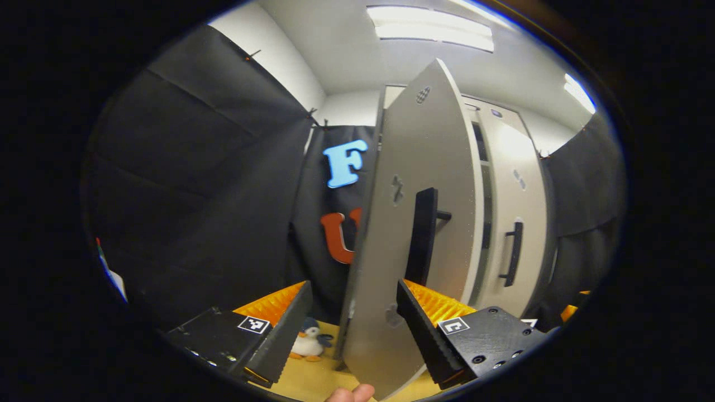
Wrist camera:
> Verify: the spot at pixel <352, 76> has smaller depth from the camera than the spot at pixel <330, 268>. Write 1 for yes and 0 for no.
0
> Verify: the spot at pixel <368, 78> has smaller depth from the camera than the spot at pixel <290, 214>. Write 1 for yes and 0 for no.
0
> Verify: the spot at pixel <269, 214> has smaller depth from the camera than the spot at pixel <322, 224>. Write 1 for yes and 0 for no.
1
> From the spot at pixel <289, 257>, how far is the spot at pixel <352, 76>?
Roughly 176.6 cm.
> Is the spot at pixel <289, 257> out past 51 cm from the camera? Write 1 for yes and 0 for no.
1
